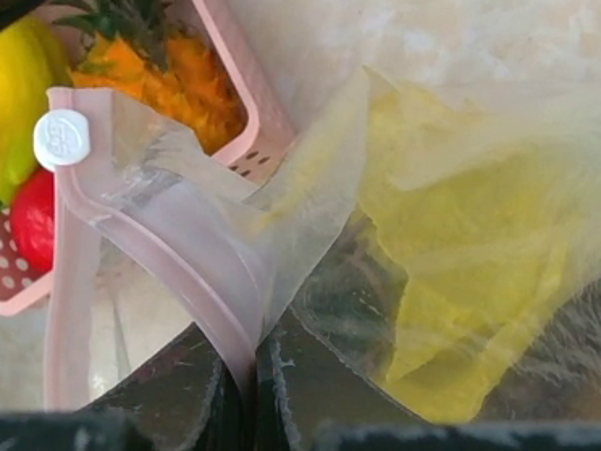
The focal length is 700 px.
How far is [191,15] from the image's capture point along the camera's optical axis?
451 millimetres

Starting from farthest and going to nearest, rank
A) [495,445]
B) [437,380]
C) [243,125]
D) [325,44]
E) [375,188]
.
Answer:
[325,44] → [243,125] → [375,188] → [437,380] → [495,445]

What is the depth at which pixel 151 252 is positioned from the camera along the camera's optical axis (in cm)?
10.8

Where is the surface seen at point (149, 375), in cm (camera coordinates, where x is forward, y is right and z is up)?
(9.0, -1.9, -1.9)

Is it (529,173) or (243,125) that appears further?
(243,125)

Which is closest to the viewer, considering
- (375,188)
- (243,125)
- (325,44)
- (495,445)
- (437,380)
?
(495,445)

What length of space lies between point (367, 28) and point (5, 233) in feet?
0.889

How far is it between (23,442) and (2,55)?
496 mm

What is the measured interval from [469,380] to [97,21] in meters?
0.291

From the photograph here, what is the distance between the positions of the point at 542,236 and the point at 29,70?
1.149 feet

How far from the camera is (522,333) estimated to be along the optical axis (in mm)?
341

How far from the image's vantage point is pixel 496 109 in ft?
1.278

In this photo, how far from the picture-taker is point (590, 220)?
348 mm

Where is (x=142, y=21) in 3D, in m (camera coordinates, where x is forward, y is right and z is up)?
(0.405, -0.094, 0.121)

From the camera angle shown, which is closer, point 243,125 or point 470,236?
point 470,236

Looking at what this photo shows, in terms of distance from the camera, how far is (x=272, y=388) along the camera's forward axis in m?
0.087

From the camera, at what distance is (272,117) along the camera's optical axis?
399mm

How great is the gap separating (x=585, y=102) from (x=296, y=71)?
7.03 inches

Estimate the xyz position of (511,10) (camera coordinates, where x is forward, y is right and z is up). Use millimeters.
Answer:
(398, 121, 123)

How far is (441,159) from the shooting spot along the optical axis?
0.378 m

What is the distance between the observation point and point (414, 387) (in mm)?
351

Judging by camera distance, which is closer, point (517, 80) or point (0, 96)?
point (517, 80)

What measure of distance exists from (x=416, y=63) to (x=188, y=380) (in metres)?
0.360
